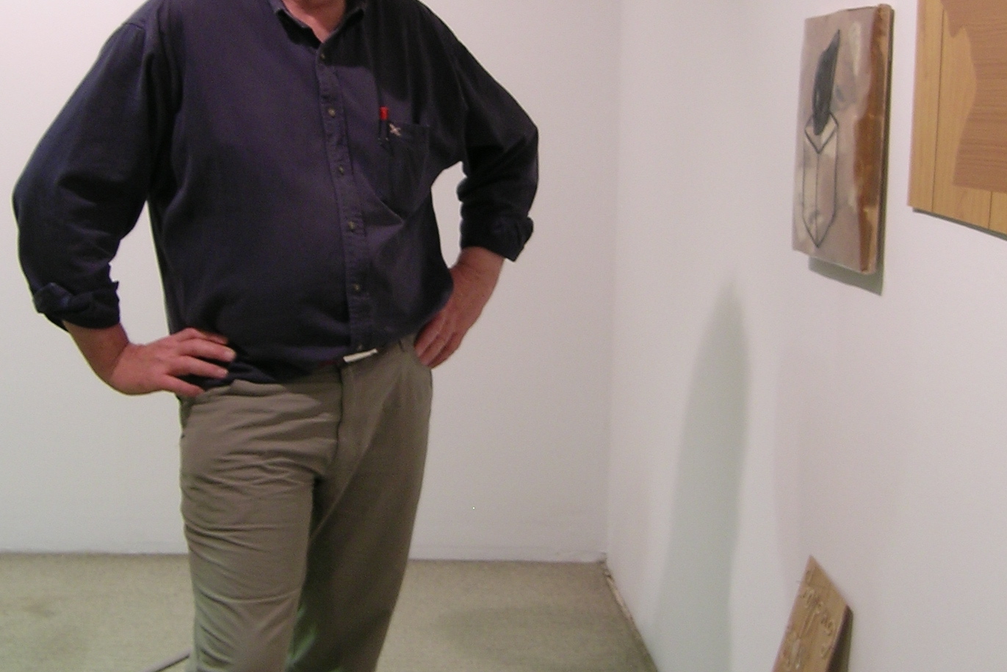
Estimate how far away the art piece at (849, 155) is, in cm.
223.3
